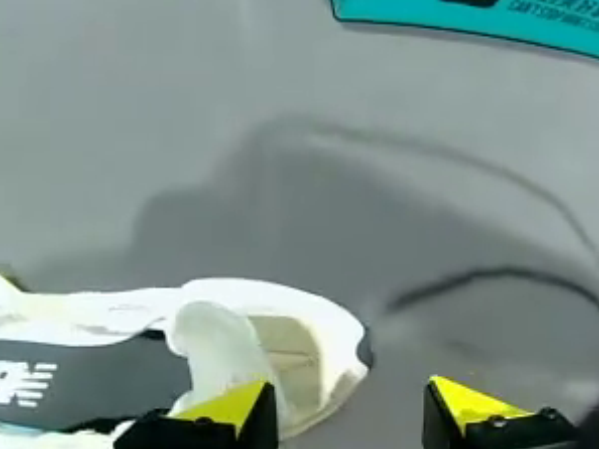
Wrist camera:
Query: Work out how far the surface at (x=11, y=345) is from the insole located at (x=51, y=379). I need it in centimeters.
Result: 3.6
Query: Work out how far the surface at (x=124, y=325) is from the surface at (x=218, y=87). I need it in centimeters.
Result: 18.5
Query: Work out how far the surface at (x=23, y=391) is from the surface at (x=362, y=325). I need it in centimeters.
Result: 23.4
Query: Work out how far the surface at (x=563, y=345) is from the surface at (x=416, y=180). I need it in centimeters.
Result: 19.9
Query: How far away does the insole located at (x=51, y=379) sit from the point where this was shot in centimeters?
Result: 22.0
